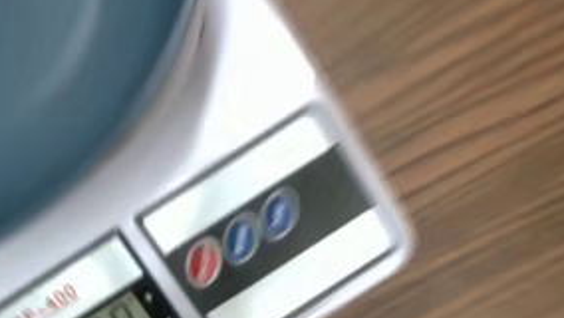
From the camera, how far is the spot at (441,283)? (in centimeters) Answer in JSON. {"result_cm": 22.7}
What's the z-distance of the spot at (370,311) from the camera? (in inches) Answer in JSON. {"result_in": 8.9}
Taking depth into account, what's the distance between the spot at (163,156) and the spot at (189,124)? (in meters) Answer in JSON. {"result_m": 0.013}
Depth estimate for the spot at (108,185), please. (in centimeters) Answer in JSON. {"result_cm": 20.1}
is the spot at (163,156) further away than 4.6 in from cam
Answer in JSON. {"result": true}
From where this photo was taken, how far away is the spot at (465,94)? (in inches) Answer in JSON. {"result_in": 9.1}
